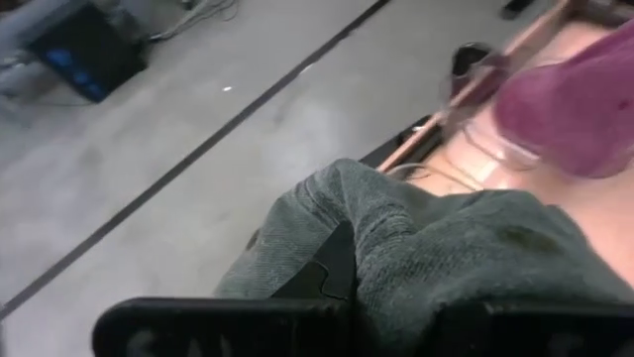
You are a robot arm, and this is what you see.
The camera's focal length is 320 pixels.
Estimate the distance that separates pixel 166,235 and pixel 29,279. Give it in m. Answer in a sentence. As the crow flies, pixel 166,235 to pixel 29,279 is 0.73 meters.
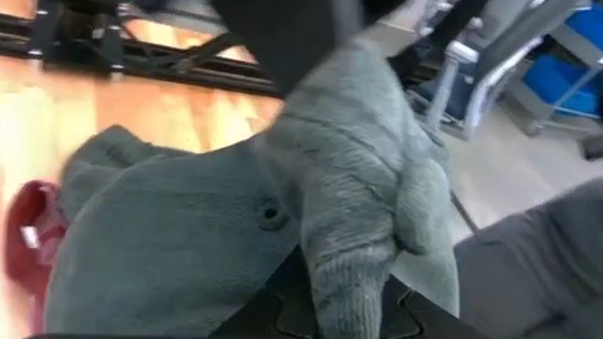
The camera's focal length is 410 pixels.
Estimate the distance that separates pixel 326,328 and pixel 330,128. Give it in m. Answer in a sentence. As the crow flies, pixel 326,328 to pixel 330,128 is 0.04 meters.
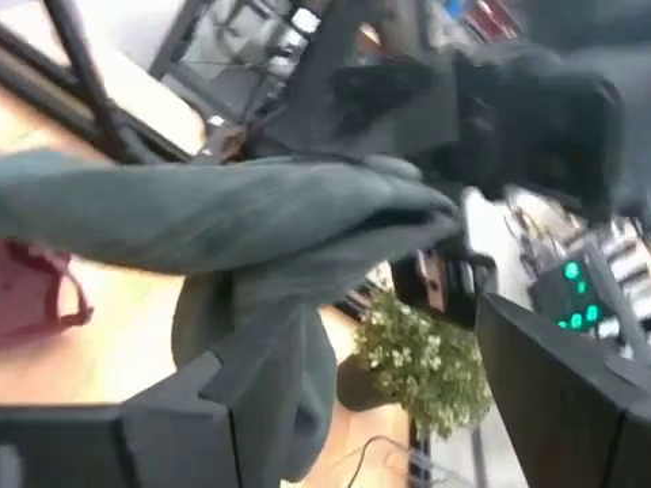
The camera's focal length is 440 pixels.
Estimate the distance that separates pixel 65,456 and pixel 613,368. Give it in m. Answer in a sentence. As the crow flies, pixel 65,456 to pixel 613,368 is 0.07 meters.
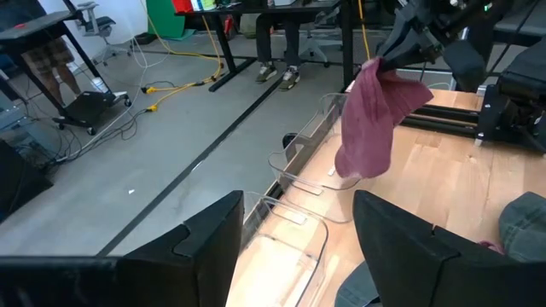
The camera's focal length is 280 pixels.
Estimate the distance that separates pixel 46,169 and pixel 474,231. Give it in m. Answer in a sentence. As the crow flies, pixel 46,169 to pixel 474,231 is 3.21 meters.
